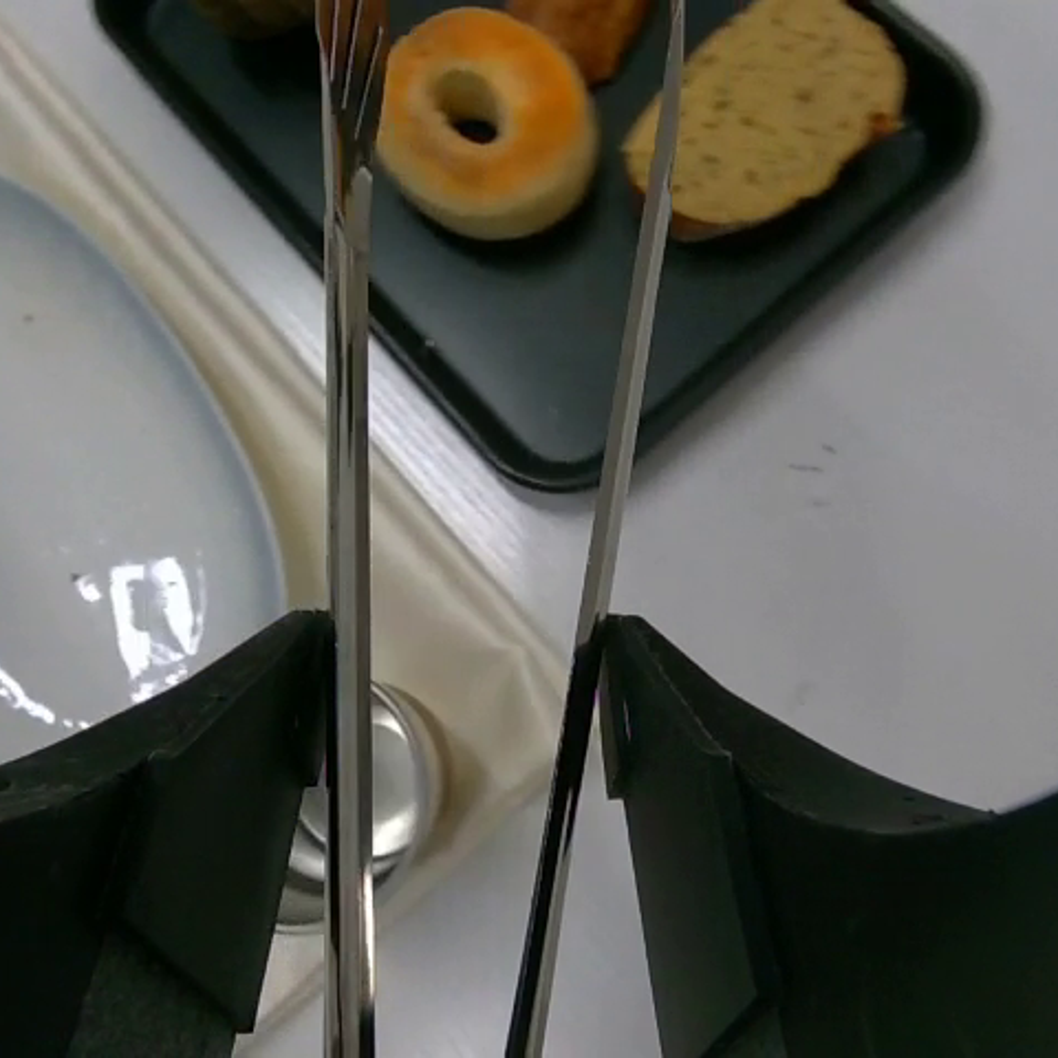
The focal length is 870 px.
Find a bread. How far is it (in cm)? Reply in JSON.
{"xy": [794, 87], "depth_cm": 33.5}
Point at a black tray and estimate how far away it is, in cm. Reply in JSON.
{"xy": [505, 329], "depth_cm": 35.7}
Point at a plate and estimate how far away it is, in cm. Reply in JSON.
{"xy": [25, 538], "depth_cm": 35.9}
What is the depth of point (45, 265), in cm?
37.2
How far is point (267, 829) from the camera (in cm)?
11.7
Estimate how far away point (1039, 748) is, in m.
0.303
